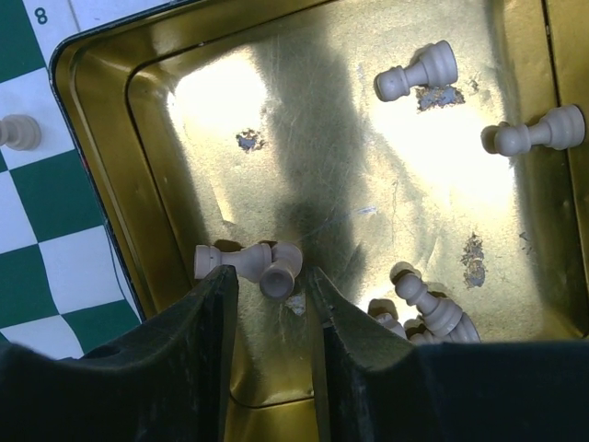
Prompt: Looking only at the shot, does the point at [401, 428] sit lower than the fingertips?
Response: yes

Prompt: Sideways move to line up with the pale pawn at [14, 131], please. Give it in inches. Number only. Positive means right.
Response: -4.4

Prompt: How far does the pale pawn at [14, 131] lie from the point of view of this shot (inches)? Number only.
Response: 6.7

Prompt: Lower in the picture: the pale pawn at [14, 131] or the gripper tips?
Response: the gripper tips

